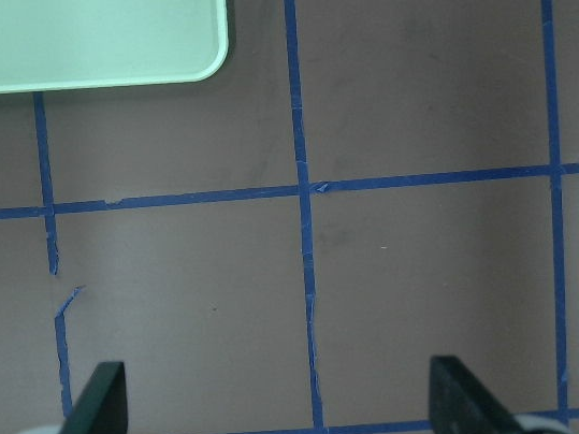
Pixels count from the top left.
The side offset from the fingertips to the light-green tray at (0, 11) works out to 23.6 centimeters to the left.
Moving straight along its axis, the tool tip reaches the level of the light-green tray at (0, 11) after 32.3 centimeters.
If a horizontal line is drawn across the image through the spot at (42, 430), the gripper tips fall above it.
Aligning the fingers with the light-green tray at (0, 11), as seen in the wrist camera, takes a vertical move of 19.2 centimeters up.
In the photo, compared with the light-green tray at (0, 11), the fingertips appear lower.
